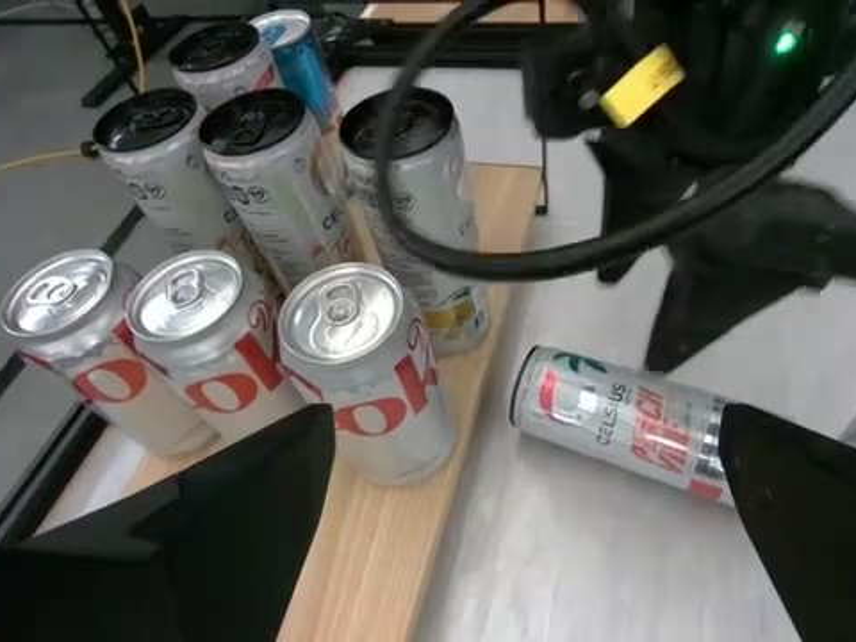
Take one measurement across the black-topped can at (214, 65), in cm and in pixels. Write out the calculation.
True size ≈ 5.4 cm
Endpoints: (175, 79), (266, 47)
Size in the image = √((266 - 175)² + (79 - 47)²) = 96 px
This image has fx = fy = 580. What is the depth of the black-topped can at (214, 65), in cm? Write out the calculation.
Depth = focal length · true size / size in the image = 580 · 5.4 / 96 = 32.6 cm
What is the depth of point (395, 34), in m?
0.71
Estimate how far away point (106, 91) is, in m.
2.55
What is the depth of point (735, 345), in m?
0.40
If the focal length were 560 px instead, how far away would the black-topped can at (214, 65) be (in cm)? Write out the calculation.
Depth = focal length · true size / size in the image = 560 · 5.4 / 96 = 31.5 cm
